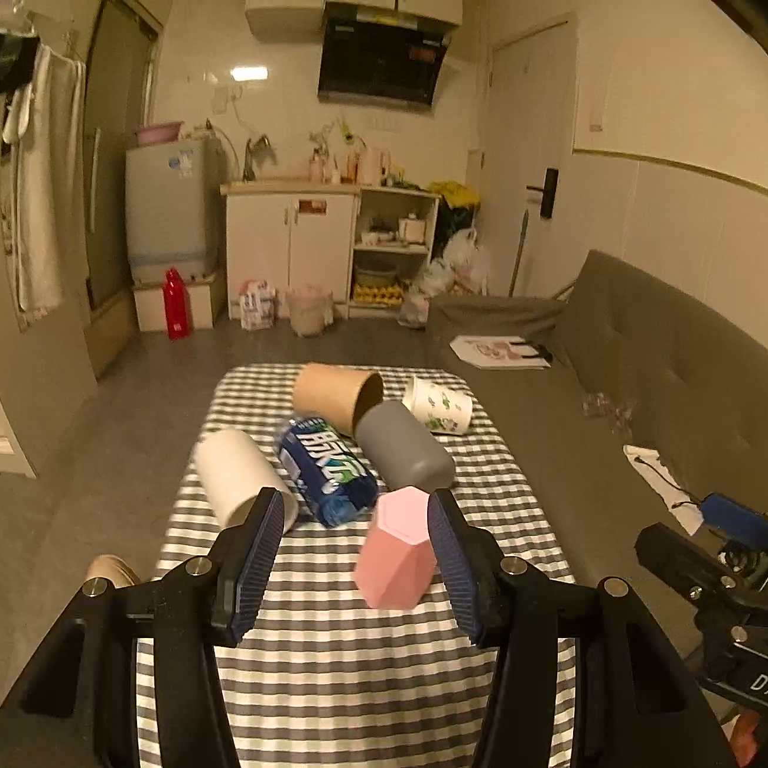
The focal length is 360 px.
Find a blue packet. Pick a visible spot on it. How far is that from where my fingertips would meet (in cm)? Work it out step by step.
Where the fingertips would meet: at (352, 499), depth ≈ 13.1 cm
Blue packet: at (325, 466), depth ≈ 31.4 cm
Ahead = object depth - fingertip depth = 31.4 - 13.1 = 18.3 cm
Right of the fingertips ≈ -2.4 cm
Down from the fingertips ≈ 1.9 cm
Straight-line distance = √(ahead² + right² + down²) = √(18.3² + (-2.4)² + 1.9²) = 18.6 cm
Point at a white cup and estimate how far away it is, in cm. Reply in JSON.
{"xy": [241, 475], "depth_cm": 28.9}
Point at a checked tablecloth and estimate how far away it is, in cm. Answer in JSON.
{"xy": [356, 667], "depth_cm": 22.1}
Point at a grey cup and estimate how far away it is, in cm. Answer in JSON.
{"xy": [402, 445], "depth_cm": 35.2}
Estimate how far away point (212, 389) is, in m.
1.42
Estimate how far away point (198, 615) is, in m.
0.06
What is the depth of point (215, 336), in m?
1.83
